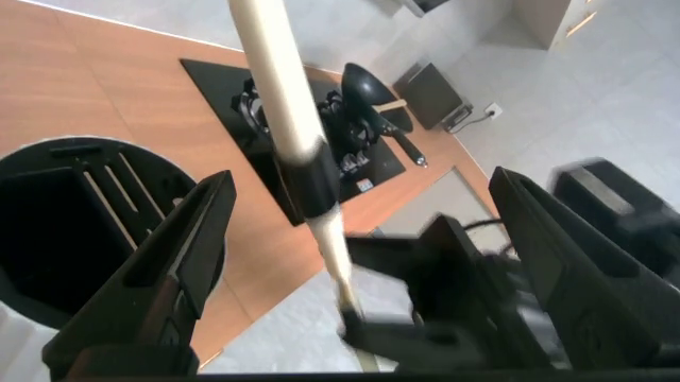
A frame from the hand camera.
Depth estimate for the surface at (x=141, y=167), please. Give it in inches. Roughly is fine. 10 in
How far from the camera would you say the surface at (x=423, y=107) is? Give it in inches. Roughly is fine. 63 in
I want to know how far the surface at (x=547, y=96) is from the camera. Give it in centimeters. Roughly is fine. 157 cm
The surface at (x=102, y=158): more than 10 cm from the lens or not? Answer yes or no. yes
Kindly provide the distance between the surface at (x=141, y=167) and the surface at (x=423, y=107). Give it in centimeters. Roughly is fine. 150 cm
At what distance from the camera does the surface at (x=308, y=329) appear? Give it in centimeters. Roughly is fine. 151 cm
